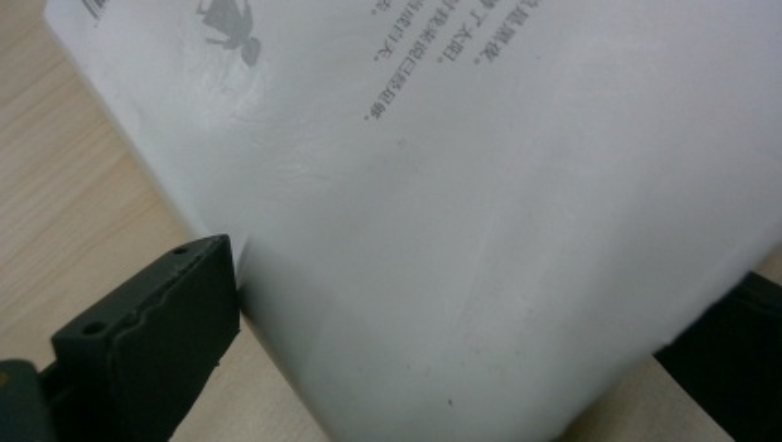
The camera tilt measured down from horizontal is 66 degrees.
